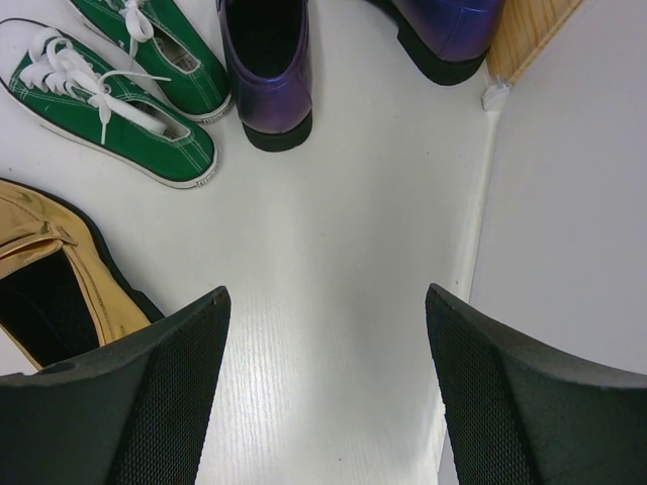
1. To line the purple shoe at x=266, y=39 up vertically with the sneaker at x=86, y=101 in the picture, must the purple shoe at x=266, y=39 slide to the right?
No
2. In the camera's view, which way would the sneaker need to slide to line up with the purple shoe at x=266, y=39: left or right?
Right
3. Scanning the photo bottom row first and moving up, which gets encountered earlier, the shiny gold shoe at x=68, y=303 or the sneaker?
The shiny gold shoe
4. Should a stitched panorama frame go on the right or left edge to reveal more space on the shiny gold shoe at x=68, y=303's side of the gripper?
Left
